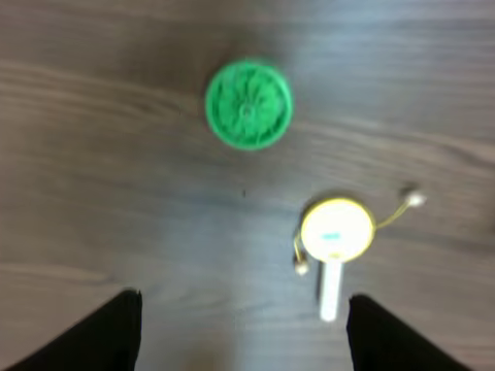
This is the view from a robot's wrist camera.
Question: After a horizontal flip of the picture, which one should I tell a viewer is the leftmost, the white handle or the green round toy?
Answer: The white handle

Question: Could the gripper sweep through the whole right half of the photo and hit the white handle?
Answer: Yes

